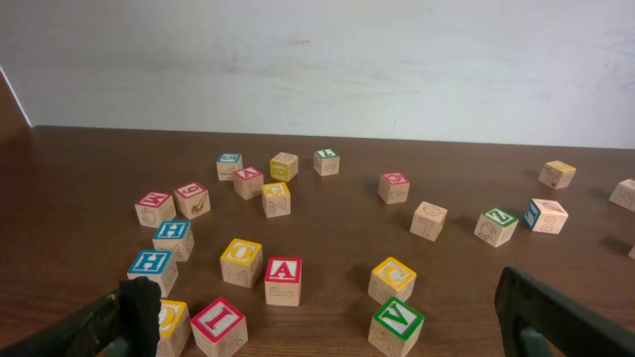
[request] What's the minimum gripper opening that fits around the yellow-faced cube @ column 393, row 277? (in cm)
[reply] 4.0
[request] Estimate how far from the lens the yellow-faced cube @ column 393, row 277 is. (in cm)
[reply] 28.6
